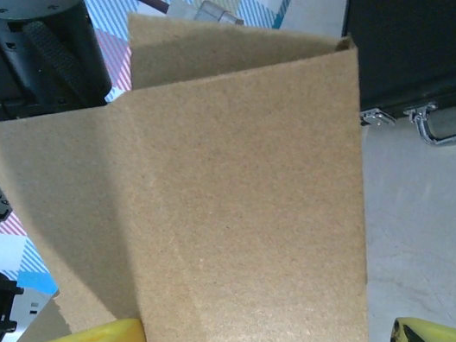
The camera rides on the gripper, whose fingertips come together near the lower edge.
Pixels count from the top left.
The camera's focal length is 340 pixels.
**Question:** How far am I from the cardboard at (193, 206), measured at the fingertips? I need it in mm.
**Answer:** 43 mm

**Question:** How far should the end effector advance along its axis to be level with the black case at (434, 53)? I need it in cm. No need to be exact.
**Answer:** 27 cm

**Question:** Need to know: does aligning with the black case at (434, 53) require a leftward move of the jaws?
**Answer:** no

